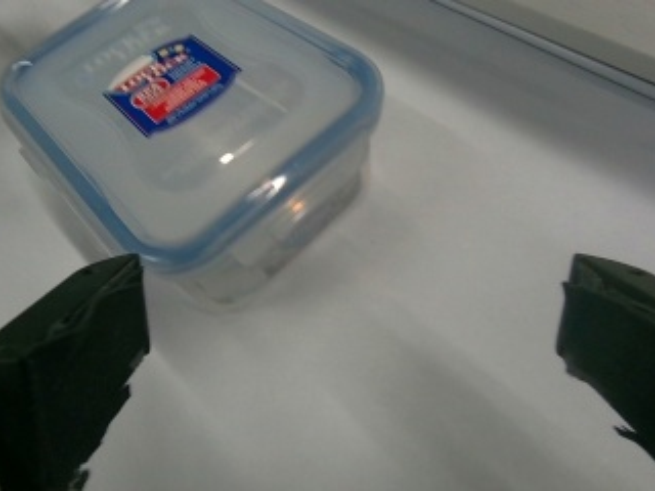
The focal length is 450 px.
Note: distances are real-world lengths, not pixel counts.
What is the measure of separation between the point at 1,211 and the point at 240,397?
143 millimetres

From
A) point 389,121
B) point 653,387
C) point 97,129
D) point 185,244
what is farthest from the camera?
point 389,121

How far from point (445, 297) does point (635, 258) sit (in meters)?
0.063

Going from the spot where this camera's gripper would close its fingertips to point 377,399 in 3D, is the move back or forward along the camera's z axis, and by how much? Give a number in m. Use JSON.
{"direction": "forward", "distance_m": 0.025}

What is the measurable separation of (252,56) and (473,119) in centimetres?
9.5

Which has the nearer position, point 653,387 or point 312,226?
point 653,387

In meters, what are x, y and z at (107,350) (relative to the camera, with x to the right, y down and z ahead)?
(-0.035, 0.017, 0.070)

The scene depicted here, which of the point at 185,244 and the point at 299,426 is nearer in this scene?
the point at 185,244

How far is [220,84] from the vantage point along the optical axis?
0.136 m

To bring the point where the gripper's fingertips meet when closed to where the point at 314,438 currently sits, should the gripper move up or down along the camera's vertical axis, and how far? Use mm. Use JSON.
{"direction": "down", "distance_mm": 52}

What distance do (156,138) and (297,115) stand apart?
42 mm

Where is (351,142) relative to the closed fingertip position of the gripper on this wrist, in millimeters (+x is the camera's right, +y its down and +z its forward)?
(2, -36, 13)

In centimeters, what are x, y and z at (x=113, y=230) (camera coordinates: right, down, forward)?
(-5.7, -0.4, 11.7)

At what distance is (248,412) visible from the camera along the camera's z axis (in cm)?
14.0

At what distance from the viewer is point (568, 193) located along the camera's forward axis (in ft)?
0.534

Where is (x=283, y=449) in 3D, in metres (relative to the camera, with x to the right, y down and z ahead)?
(-0.013, 0.062, 0.134)

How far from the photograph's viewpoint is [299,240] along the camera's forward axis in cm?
16.7

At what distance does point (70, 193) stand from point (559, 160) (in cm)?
16.9

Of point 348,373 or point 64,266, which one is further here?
point 64,266

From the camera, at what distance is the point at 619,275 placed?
3.11 inches

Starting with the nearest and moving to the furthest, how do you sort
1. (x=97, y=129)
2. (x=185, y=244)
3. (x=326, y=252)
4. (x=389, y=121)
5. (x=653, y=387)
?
(x=653, y=387)
(x=185, y=244)
(x=97, y=129)
(x=326, y=252)
(x=389, y=121)

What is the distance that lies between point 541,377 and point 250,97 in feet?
0.397

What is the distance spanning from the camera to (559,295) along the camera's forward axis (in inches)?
5.75

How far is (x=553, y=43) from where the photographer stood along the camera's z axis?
190 millimetres

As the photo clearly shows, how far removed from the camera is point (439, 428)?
13.2 cm

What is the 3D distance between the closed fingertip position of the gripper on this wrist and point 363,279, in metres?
0.045

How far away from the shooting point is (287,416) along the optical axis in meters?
0.138
